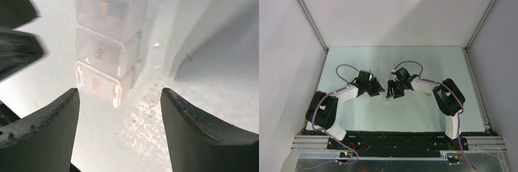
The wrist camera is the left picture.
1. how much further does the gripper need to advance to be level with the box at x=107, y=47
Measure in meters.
Something like 0.019m.
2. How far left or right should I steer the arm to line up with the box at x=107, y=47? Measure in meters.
Something like 0.009m to the left.
